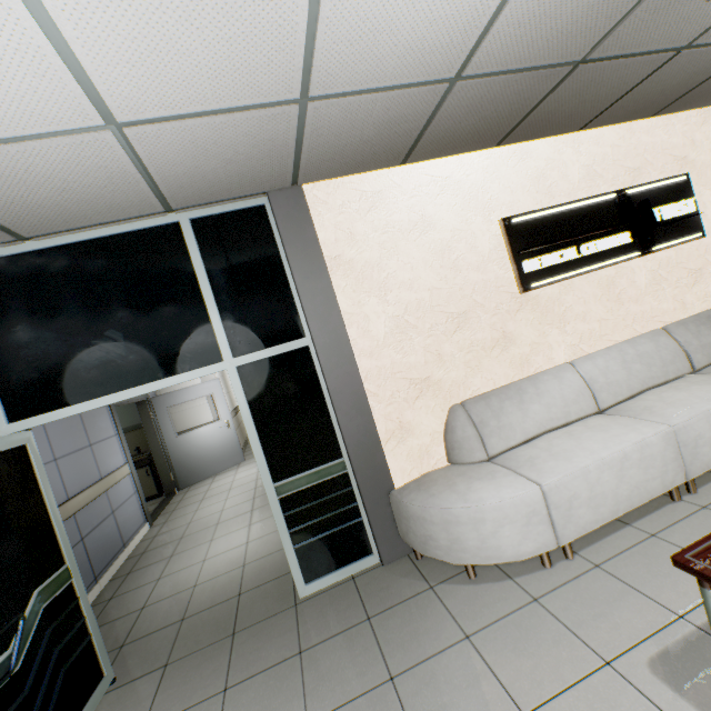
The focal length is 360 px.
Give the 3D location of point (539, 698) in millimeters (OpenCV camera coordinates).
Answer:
(879, 1638, 1699)

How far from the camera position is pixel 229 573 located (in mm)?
3658

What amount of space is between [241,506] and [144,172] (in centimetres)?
479

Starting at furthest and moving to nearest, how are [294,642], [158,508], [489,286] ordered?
[158,508] > [489,286] > [294,642]

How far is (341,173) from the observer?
9.89ft

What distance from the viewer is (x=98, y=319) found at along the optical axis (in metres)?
2.71

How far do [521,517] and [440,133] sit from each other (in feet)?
9.64

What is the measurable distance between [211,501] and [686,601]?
6.15 meters

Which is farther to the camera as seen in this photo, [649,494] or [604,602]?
[649,494]

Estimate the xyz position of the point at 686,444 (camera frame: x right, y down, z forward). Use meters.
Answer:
(2.49, 0.67, 2.68)

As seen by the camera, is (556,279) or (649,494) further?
(556,279)

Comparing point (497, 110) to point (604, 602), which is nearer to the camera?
point (604, 602)

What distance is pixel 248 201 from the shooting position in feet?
9.74

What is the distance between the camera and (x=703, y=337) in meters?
3.64

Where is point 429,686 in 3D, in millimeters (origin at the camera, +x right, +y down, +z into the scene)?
(398, 1779, 1914)

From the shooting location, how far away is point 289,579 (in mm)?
3250

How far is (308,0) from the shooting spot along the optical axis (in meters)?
1.47

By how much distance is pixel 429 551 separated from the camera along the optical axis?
2682 mm

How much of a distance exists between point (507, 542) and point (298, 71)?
3059 millimetres

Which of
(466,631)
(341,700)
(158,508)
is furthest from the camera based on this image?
(158,508)

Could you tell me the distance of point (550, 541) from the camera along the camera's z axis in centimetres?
240

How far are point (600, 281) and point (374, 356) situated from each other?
2.56m

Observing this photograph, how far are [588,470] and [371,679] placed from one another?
6.28 ft
